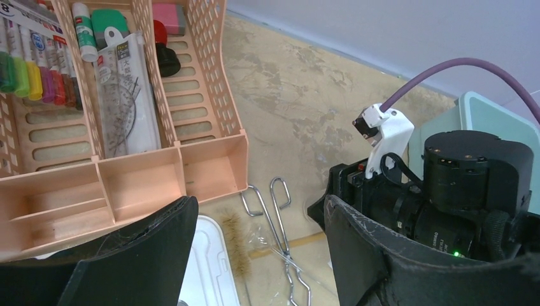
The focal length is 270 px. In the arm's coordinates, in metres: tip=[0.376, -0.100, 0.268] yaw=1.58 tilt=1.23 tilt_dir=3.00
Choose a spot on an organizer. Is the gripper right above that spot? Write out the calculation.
Organizer: pixel (74, 194)
Spot straight below the gripper: (195, 237)
Offset right in the image ~ -0.145 m
Offset up in the image ~ 0.043 m
Image right, in the arm's axes = (cos(yaw), sin(yaw)) = (cos(1.58), sin(1.58)) = (-0.009, 1.000)
Image up, in the arm's axes = (-sin(yaw), cos(yaw)) = (-1.000, -0.009)
Move = offset right * image right + offset up * image up = -0.145 * (-0.009, 1.000) + 0.043 * (-1.000, -0.009) = (-0.042, -0.145) m
Goal = tip + move = (0.376, -0.100) + (-0.042, -0.145) = (0.334, -0.245) m
Distance to move = sqrt((-0.042)**2 + (-0.145)**2) = 0.151 m
Lined up (within 0.02 m)? 0.151 >= 0.02, so no
